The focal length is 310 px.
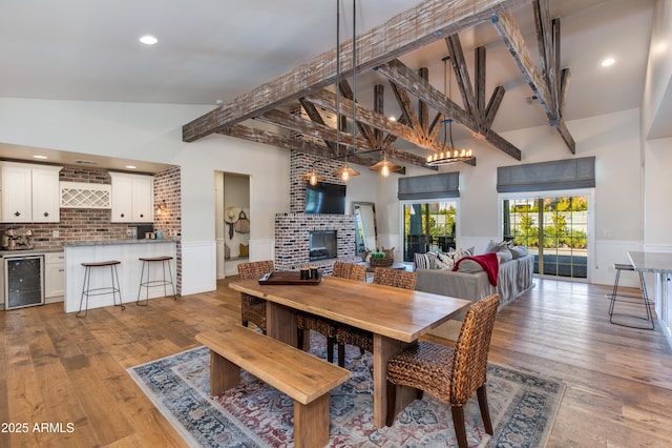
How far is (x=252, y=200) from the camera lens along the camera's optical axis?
6.71 metres

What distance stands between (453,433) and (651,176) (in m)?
5.26

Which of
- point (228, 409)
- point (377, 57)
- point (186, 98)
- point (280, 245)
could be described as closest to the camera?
point (228, 409)

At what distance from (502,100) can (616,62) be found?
1.71 meters

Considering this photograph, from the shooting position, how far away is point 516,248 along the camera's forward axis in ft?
19.2

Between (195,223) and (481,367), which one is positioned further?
(195,223)

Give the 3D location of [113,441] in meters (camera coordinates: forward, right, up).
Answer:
(1.93, -1.36, -1.33)

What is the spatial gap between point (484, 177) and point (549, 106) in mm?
3591

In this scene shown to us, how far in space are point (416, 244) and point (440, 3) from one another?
750 centimetres

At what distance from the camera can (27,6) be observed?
7.80 feet

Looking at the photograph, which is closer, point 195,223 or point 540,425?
point 540,425

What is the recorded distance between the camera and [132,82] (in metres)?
4.12

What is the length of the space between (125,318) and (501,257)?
556 centimetres

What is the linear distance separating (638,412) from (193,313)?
478cm

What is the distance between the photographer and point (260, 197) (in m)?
6.82

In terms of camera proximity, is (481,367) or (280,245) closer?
(481,367)

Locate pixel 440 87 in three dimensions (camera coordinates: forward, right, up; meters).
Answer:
(5.94, 1.97, 2.57)

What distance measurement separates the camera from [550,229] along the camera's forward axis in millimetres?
7168

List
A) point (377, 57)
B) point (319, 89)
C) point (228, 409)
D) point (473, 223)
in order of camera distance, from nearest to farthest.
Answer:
point (228, 409), point (377, 57), point (319, 89), point (473, 223)

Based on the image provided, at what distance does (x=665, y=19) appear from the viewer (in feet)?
10.1

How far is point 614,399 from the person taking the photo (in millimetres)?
2379

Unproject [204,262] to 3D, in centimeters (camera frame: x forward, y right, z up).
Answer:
(588, -247, -72)

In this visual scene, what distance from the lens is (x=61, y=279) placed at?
513 centimetres
